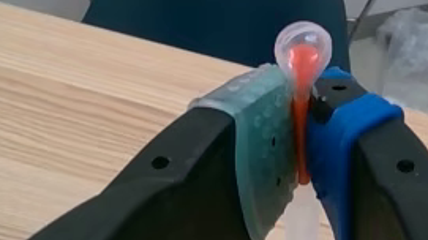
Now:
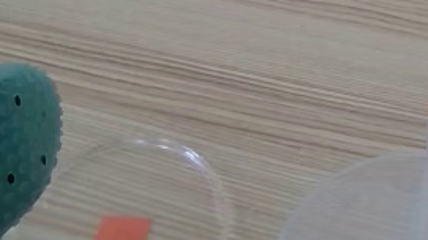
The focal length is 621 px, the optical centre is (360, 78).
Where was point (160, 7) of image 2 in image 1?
[35, 186]
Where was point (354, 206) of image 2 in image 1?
out of view
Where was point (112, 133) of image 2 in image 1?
out of view
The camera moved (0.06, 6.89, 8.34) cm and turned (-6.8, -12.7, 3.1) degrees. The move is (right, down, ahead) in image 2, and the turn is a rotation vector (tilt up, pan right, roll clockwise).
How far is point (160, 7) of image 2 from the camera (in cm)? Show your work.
In image 1: (35, 186)
Lens distortion: small
With the camera's turn undone = (35, 186) rotated by (6.8, 12.7, -3.1) degrees = (201, 118)
Parallax in y = 118 - 7 = 111 px
Pixels from centre = 118 - 78 = 40 px
Depth = (focal length * move down - pixels from centre * move ahead) / parallax = (621 * 6.89 - 40 * 8.34) / 111 = (4278.69 - 333.6) / 111 = 3945.09 / 111 = 35.5 cm
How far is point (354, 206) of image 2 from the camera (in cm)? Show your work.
In image 1: out of view, so can't triangulate
Depth: about 26.9 cm
